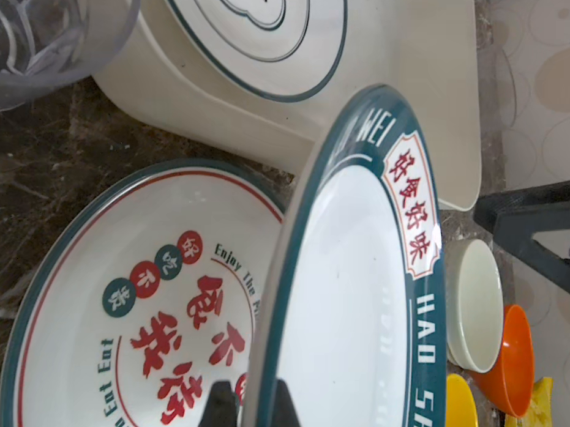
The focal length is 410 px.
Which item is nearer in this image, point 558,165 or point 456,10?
point 456,10

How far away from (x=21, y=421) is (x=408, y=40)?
453mm

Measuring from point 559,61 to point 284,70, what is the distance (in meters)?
0.658

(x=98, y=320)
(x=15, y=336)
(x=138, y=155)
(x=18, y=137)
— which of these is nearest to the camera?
(x=15, y=336)

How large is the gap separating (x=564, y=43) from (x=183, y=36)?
29.48 inches

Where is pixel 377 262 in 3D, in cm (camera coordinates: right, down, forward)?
(4.2, 2.0, 19.9)

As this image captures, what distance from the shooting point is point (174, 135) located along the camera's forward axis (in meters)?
0.244

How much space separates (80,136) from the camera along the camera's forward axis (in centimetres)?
20.2

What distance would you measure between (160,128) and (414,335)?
173mm

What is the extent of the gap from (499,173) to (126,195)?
65.7 cm

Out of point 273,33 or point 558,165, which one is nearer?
point 273,33

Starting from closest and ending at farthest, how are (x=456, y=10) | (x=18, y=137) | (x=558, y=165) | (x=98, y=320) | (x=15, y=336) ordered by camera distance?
(x=15, y=336) < (x=18, y=137) < (x=98, y=320) < (x=456, y=10) < (x=558, y=165)

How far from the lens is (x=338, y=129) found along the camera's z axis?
0.113 metres

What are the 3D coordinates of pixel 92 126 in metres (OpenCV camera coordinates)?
(-0.103, -0.043, 0.206)

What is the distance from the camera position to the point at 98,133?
20.9 cm

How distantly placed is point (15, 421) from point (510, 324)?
1.735 feet

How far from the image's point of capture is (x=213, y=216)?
251 mm

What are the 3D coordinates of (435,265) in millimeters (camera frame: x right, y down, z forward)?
(79, 25, 234)

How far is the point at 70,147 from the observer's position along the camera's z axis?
198mm

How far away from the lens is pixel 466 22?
16.31 inches

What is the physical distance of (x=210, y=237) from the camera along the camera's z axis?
0.832 ft

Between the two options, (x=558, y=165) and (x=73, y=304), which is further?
(x=558, y=165)

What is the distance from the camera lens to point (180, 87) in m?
0.164
